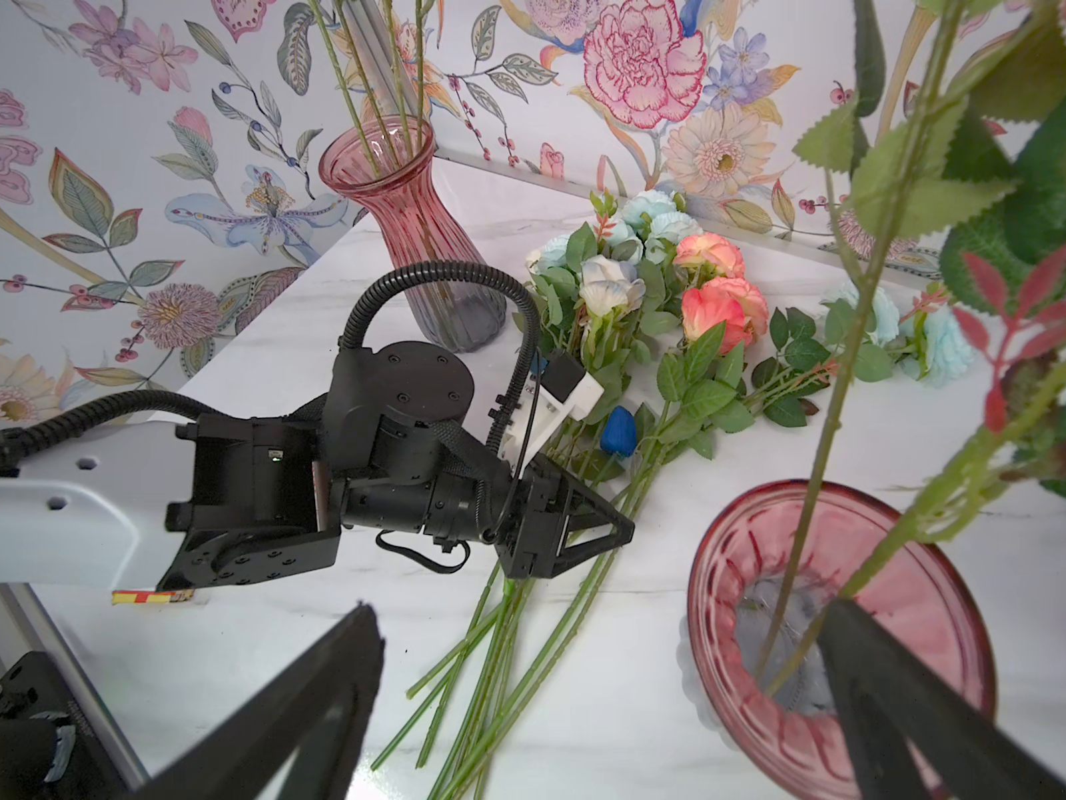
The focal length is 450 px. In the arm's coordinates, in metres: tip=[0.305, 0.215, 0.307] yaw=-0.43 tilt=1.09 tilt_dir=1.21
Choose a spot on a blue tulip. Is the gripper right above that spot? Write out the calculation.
Blue tulip: at (619, 437)
Spot straight below the gripper: (656, 700)
Offset right in the picture: about -0.019 m
Offset up in the picture: about 0.185 m
Picture right, in the arm's axes = (cos(yaw), sin(yaw)) = (cos(-0.43), sin(-0.43)) = (0.909, -0.417)
Picture up, in the arm's axes = (-sin(yaw), cos(yaw)) = (0.417, 0.909)
Move = offset right * picture right + offset up * picture up = -0.019 * (0.909, -0.417) + 0.185 * (0.417, 0.909) = (0.060, 0.176) m
New position = tip + move = (0.305, 0.215) + (0.060, 0.176) = (0.365, 0.391) m
Distance to move = sqrt(0.060^2 + 0.176^2) = 0.186 m
Lined up (within 0.02 m)? 0.186 >= 0.02, so no
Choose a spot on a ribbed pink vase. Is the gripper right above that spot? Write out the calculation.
Ribbed pink vase: at (460, 312)
Spot straight below the gripper: (656, 700)
Offset right in the picture: about -0.191 m
Offset up in the picture: about 0.333 m
Picture right, in the arm's axes = (cos(yaw), sin(yaw)) = (cos(-0.43), sin(-0.43)) = (0.909, -0.417)
Picture up, in the arm's axes = (-sin(yaw), cos(yaw)) = (0.417, 0.909)
Move = offset right * picture right + offset up * picture up = -0.191 * (0.909, -0.417) + 0.333 * (0.417, 0.909) = (-0.035, 0.382) m
New position = tip + move = (0.305, 0.215) + (-0.035, 0.382) = (0.270, 0.597) m
Distance to move = sqrt((-0.035)^2 + 0.382^2) = 0.384 m
Lined up (within 0.02 m)? 0.384 >= 0.02, so no
